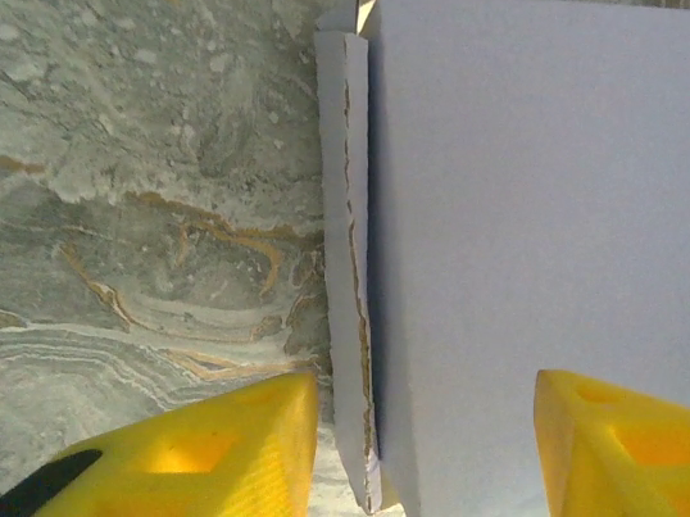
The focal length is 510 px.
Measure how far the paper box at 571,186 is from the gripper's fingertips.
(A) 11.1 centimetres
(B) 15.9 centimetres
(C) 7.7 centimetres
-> (C)
